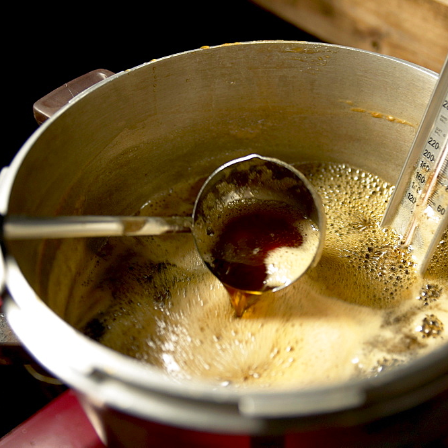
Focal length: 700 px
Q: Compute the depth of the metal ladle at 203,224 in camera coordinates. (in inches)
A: 15.0 inches.
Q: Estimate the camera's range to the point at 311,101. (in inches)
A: 16.4 inches.
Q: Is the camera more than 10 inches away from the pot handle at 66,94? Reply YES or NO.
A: YES.
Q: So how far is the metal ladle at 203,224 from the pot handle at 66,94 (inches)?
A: 4.0 inches.
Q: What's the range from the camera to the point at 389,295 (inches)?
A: 14.9 inches.
